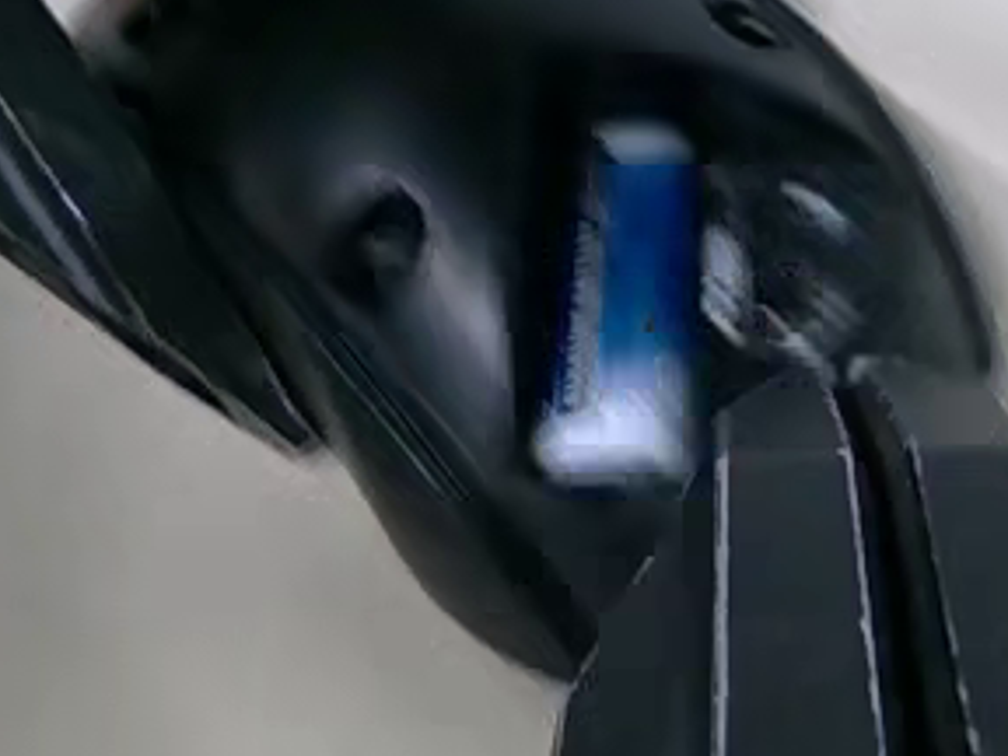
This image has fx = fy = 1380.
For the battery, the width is 0.010 m.
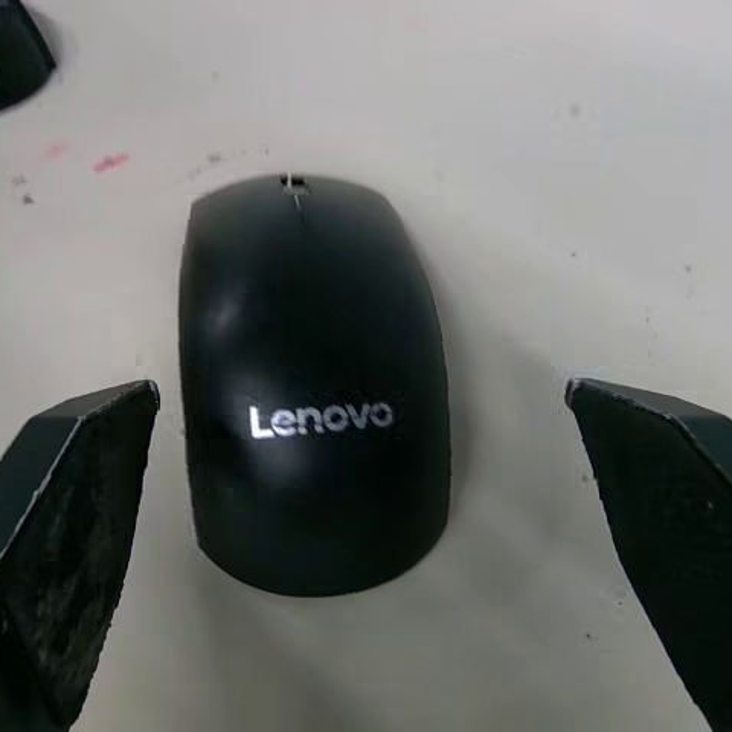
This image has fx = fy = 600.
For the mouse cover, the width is 0.053 m.
